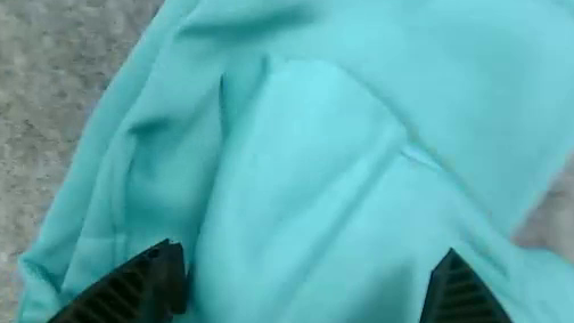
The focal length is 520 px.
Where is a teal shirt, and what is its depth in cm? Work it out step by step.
Position in the image: (344, 145)
Opposite edges: (59, 190), (543, 190)
Size in the image = 543 - 59 = 484 px
Physical size ~ 13.3 cm
Depth = focal length * physical size / size in the image = 520 * 13.3 / 484 = 14.3 cm
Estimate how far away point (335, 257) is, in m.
0.138
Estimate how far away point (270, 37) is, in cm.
13.1
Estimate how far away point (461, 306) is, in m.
0.102
